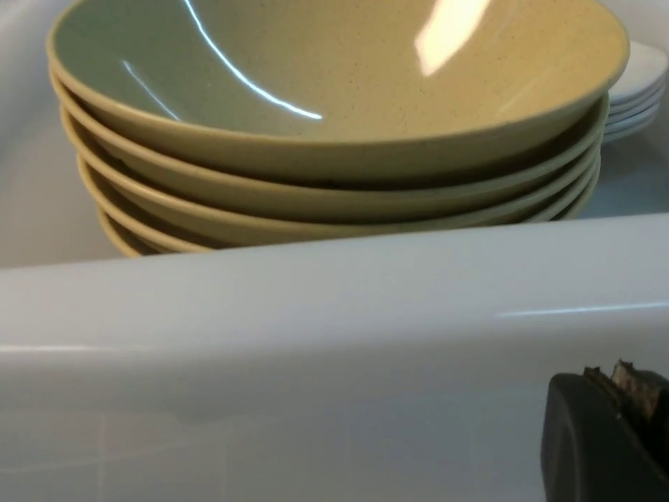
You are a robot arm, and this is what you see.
measured depth of the spot at pixel <431, 27>: 33.6 centimetres
depth order the spot at pixel <241, 295> vs the spot at pixel <483, 25> - farther: the spot at pixel <483, 25>
depth separation the spot at pixel <384, 354> to the spot at pixel <290, 223>: 7.6 centimetres
the spot at pixel <61, 315> camera depth: 12.7 centimetres
estimated depth of the spot at pixel <497, 234>: 13.0 centimetres
